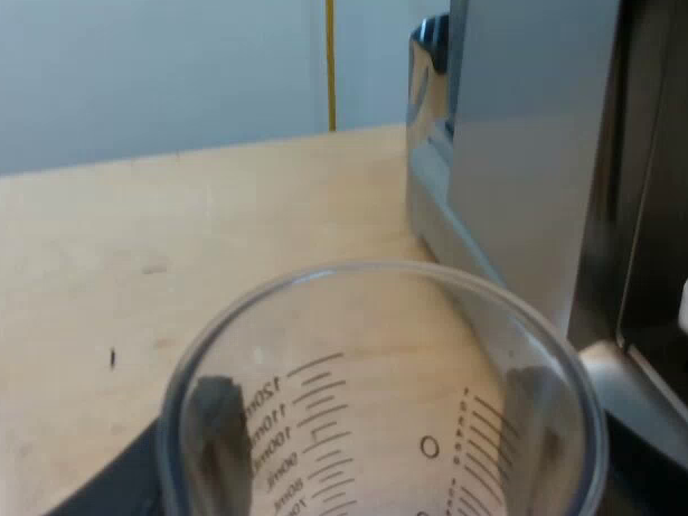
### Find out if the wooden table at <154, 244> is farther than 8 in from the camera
Yes

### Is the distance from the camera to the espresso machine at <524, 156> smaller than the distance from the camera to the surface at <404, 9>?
Yes

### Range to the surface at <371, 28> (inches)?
37.6 in

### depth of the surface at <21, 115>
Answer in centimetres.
92.0 cm

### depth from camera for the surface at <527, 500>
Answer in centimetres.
10.5 cm

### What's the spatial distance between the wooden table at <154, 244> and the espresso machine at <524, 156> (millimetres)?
234 mm

